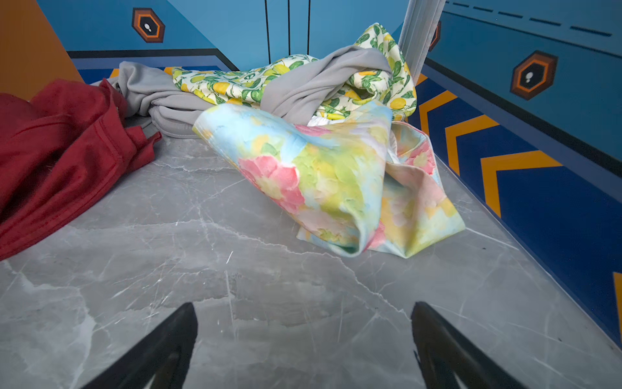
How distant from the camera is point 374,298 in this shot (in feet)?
0.590

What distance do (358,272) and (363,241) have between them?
80 mm

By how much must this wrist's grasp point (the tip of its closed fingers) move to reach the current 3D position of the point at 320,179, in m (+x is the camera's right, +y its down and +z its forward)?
(0.010, -0.055, 0.029)

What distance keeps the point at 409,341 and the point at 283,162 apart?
0.503 feet

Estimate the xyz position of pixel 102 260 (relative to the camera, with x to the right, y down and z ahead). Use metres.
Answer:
(-0.180, 0.060, 0.195)

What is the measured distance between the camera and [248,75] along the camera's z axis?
1.090ft

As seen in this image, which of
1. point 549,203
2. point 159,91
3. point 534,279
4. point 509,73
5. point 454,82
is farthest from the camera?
point 454,82

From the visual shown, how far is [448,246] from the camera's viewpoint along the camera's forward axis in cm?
21.5

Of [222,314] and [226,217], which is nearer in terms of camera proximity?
[222,314]

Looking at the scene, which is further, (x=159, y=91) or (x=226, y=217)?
(x=159, y=91)

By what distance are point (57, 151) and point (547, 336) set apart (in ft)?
1.499

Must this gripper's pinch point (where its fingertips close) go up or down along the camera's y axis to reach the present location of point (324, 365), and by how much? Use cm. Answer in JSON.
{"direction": "down", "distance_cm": 6.3}

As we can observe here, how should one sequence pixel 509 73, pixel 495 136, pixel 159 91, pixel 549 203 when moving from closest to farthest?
pixel 549 203 < pixel 509 73 < pixel 495 136 < pixel 159 91

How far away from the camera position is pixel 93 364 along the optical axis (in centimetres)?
14.6

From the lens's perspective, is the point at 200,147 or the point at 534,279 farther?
the point at 200,147

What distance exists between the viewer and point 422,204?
191 mm

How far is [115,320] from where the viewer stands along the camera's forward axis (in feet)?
0.537

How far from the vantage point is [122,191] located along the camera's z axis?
25.1 centimetres

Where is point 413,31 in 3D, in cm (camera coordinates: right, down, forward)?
(20.2, -27.0, 40.2)

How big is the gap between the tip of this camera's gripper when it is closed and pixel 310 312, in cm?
8.7

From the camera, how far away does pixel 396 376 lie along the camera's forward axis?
0.146m

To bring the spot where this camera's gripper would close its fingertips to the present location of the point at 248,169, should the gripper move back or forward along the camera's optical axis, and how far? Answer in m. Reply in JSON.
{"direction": "forward", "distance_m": 0.038}

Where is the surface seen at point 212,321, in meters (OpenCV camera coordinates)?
(-0.070, 0.094, 0.165)

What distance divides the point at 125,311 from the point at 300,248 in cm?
14.4

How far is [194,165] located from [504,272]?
1.153 feet

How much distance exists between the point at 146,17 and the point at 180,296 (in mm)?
399

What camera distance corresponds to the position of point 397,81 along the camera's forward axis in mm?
345
